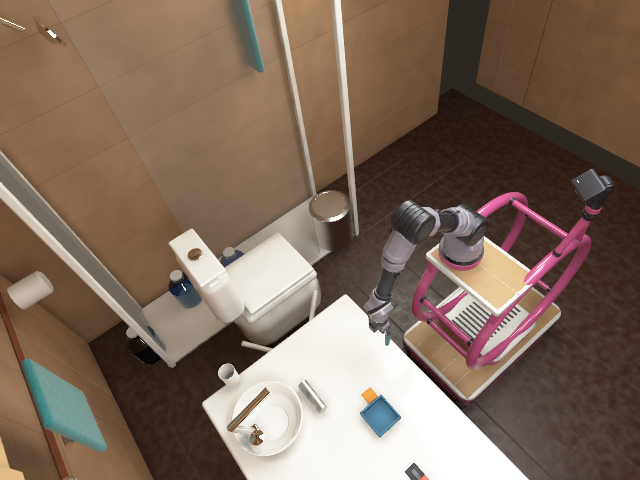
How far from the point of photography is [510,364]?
2.434 meters

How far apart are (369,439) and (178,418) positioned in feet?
4.502

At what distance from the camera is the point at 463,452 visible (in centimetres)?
169.5

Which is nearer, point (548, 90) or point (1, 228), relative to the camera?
point (1, 228)

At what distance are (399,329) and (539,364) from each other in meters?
0.802

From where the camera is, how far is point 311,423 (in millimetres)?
1820

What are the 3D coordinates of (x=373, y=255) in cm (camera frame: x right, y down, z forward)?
(37.0, 10.7, 316.7)

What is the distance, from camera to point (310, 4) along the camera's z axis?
251.9 centimetres

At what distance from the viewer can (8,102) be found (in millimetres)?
1897

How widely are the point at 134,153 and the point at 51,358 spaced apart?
1.096 meters

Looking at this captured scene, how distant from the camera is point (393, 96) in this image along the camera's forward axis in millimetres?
3456

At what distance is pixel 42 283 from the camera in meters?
2.033

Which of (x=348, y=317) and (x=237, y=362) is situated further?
(x=237, y=362)

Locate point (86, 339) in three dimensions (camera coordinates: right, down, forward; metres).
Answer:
(-1.524, 0.649, 2.987)

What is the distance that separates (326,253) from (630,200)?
2150 mm

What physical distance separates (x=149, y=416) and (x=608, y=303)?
9.232ft

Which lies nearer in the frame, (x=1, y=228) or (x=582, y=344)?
(x=1, y=228)

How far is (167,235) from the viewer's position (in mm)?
2883

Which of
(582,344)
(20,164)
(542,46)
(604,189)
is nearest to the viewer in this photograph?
(604,189)

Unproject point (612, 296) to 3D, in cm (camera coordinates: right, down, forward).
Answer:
(177.9, 34.4, 278.4)

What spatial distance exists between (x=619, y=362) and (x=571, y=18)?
7.501ft

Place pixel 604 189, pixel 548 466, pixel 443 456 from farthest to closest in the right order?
pixel 548 466 > pixel 443 456 > pixel 604 189

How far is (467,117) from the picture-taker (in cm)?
389.4
